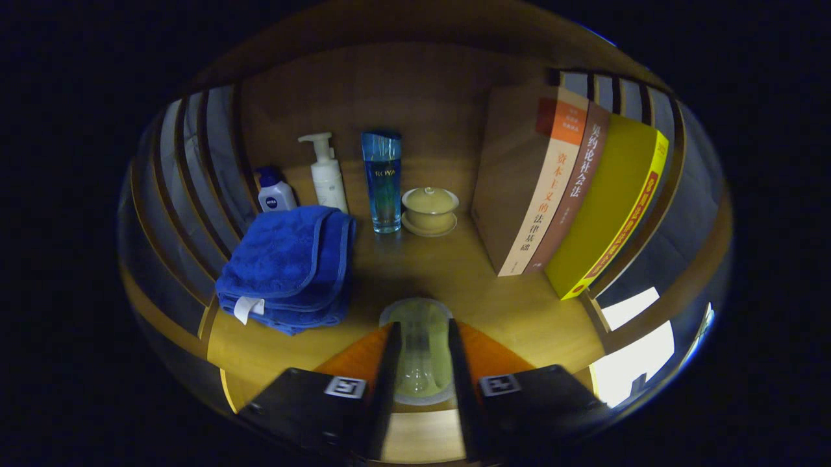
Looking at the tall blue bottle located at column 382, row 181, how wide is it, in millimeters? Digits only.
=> 48
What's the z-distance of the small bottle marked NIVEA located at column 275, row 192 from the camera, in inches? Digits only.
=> 11.1
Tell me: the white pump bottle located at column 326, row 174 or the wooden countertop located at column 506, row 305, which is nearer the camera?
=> wooden countertop
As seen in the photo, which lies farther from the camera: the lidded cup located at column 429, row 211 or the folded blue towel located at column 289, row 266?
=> lidded cup
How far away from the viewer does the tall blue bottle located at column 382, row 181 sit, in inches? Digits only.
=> 11.1
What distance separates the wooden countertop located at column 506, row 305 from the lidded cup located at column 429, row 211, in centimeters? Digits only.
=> 17.9
